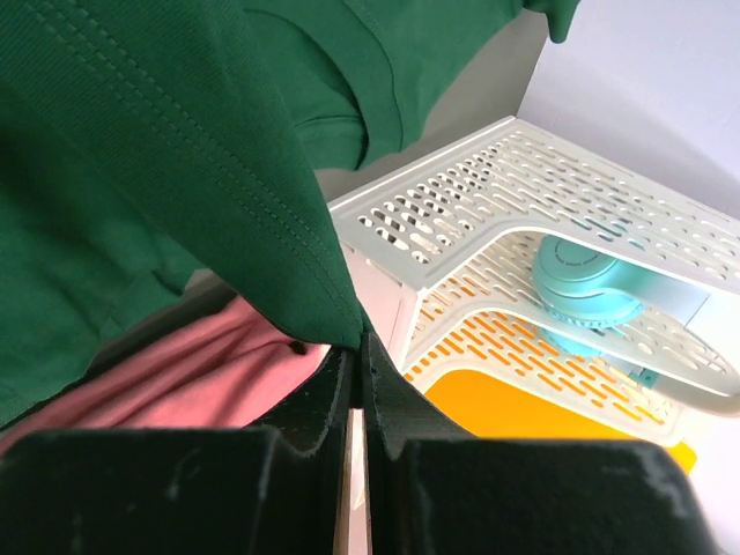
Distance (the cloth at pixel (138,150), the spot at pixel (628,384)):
45.5 centimeters
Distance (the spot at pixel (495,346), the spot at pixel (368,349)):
34.5 centimeters
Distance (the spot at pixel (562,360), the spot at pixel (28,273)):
42.4 centimeters
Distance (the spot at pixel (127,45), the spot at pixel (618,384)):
45.9 centimeters
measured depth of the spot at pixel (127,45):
10.5 centimeters
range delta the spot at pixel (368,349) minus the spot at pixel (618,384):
-30.1 centimeters
